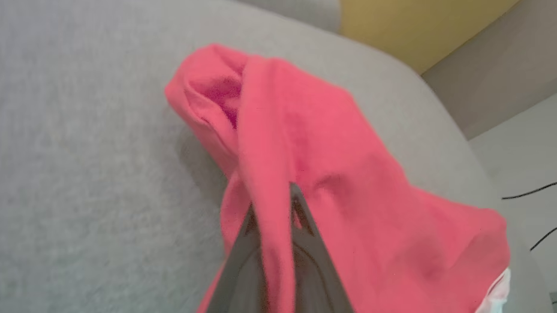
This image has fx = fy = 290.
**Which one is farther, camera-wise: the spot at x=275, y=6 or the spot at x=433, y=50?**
spot at x=433, y=50

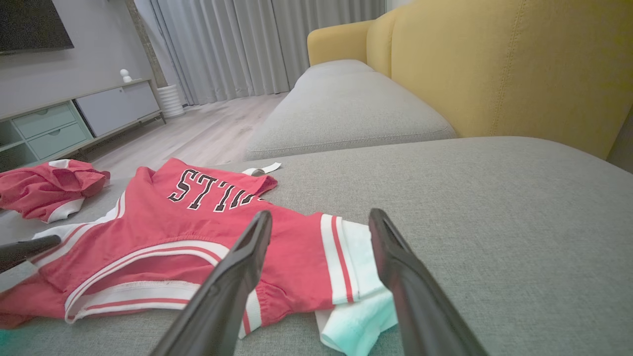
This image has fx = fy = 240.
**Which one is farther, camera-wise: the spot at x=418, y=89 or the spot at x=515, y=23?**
spot at x=418, y=89

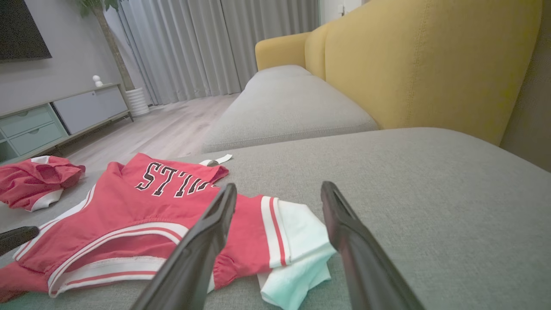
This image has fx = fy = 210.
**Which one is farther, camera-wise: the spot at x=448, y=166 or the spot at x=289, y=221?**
spot at x=448, y=166

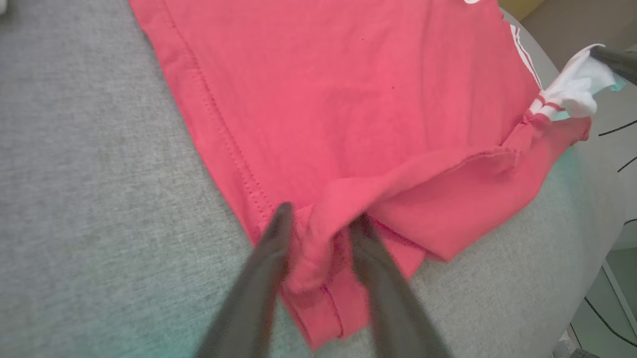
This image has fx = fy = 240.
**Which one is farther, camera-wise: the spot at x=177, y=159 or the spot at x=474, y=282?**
spot at x=474, y=282

